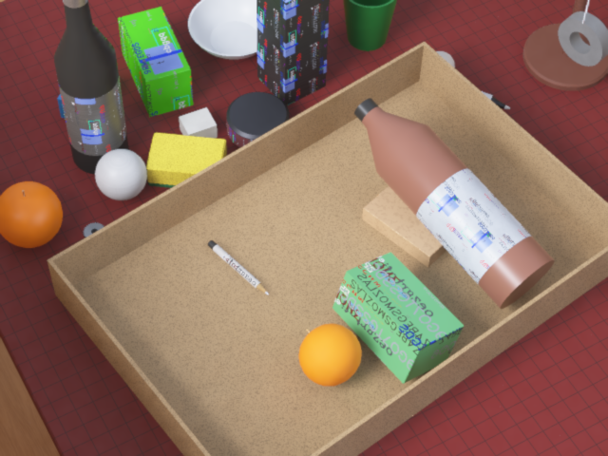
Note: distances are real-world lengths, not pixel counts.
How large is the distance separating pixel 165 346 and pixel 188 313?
5.3 centimetres

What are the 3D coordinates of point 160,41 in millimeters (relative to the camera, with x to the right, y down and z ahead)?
(-196, -254, 1829)

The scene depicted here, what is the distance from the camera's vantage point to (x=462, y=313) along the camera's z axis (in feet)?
5.451

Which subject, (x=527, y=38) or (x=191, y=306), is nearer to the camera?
(x=191, y=306)

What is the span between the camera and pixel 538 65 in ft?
6.220

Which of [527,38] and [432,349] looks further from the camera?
[527,38]

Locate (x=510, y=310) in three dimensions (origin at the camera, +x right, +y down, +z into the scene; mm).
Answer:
(256, 102, 1665)

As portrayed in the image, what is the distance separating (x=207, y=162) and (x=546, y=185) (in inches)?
17.52

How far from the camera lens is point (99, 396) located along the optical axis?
5.206ft

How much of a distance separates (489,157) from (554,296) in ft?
0.871

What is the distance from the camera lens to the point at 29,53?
75.22 inches

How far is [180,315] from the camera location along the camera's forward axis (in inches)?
65.03

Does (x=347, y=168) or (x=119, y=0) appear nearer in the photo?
(x=347, y=168)

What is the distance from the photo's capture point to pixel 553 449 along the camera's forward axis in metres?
1.556

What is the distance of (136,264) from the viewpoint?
169.6 centimetres

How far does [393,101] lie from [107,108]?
1.352 feet

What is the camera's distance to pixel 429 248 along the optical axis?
168.8 centimetres
